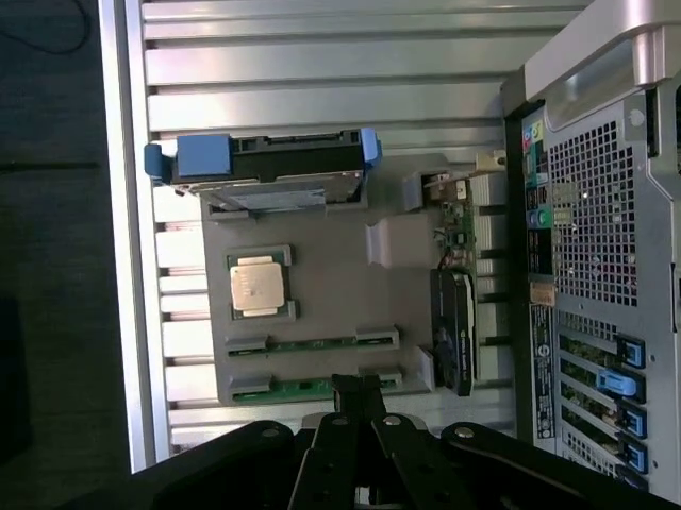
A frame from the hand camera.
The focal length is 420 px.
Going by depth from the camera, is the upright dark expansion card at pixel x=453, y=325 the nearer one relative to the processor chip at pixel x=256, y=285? Yes.
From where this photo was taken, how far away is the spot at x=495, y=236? 38 centimeters.
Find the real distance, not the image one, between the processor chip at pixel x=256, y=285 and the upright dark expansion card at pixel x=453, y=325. 16 centimeters.
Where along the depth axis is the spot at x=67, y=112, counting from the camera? 120 centimeters.
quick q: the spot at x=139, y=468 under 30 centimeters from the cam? No.
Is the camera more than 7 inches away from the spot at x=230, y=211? Yes.
